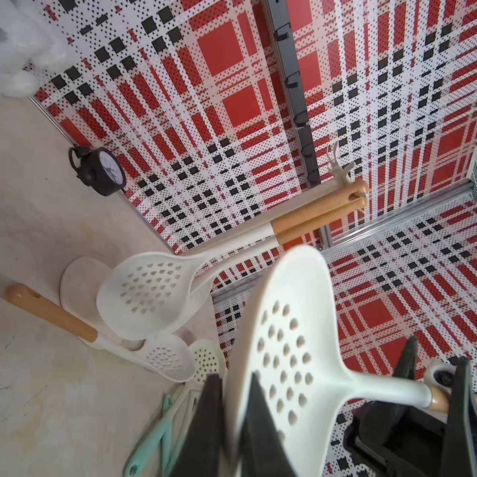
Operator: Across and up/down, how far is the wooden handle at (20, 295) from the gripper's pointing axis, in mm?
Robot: Left 215mm, down 88mm
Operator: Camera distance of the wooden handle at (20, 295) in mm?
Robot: 275mm
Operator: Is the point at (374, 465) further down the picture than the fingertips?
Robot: Yes
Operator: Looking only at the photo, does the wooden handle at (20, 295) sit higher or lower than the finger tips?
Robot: Higher
